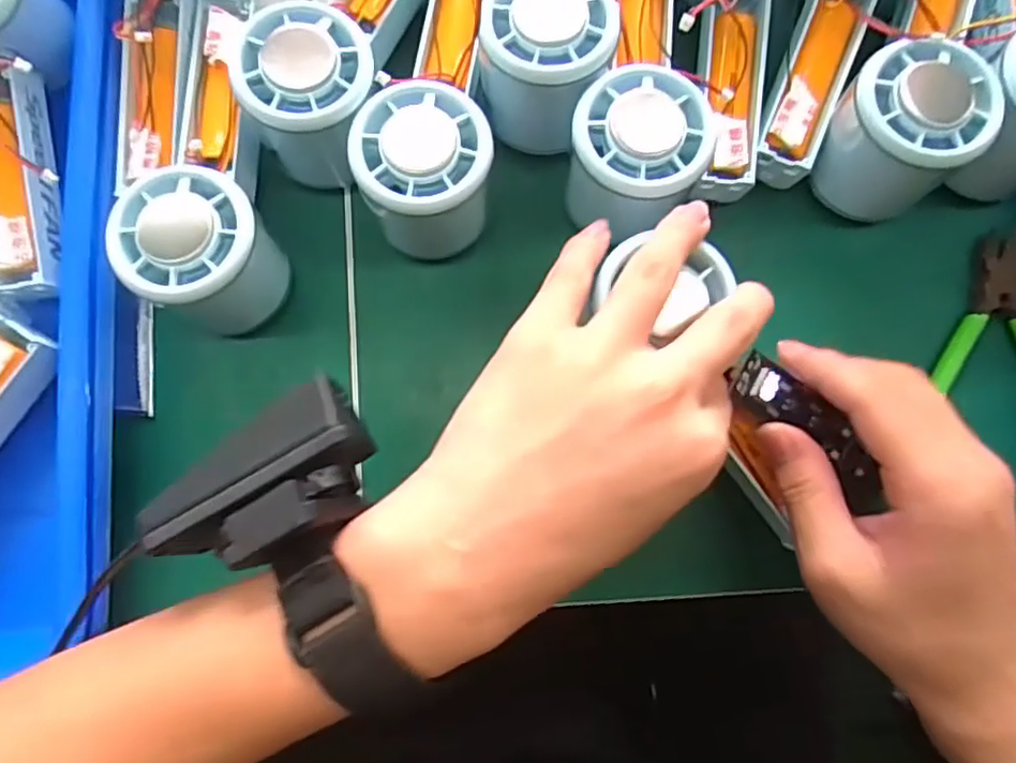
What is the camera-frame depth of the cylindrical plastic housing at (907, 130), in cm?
29.4
